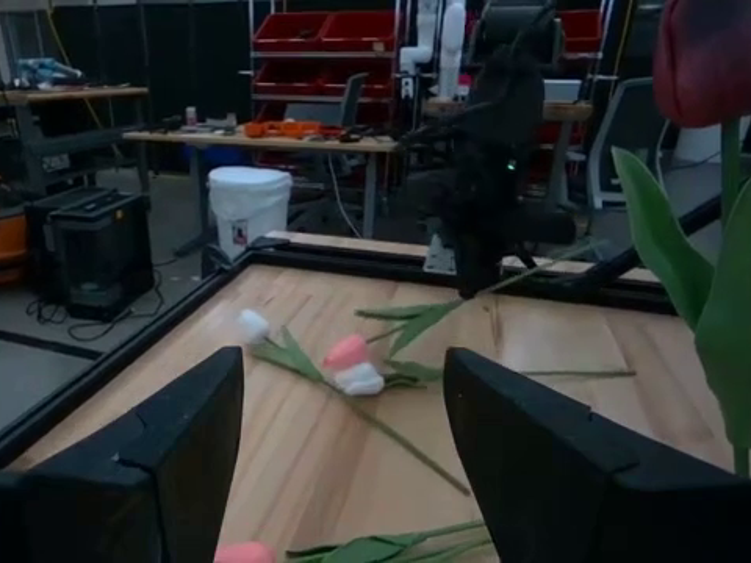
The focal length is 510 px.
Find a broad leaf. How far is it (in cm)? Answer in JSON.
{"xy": [679, 265], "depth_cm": 17.9}
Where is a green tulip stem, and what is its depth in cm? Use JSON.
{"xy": [731, 125], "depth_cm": 15.7}
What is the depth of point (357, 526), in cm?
37.0
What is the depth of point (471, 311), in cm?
69.1
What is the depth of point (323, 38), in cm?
351.2
